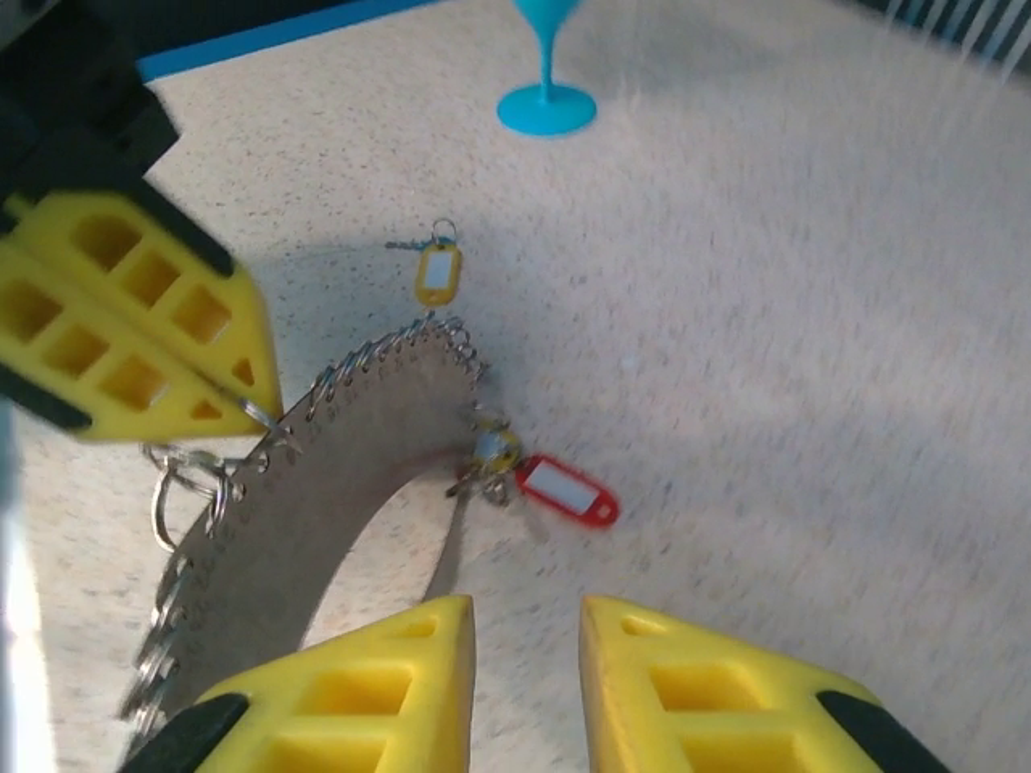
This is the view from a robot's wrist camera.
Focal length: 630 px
Operator: How long is it, the red tag near <550, 482>? Answer in centimeters. Return JSON.
Robot: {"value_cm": 4.9}
Operator: How far away from the viewer does the yellow tag near <442, 258> sit? Answer in centimeters. Return JSON.
Robot: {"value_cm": 37.0}
Operator: Guess how far the red tag near <550, 482> is from the lens. Answer in centimeters. Return JSON.
Robot: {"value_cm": 28.1}
Operator: Planning a pinch grasp on the red tag near <550, 482>: how wide is it? Answer in centimeters. Return JSON.
Robot: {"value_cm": 2.1}
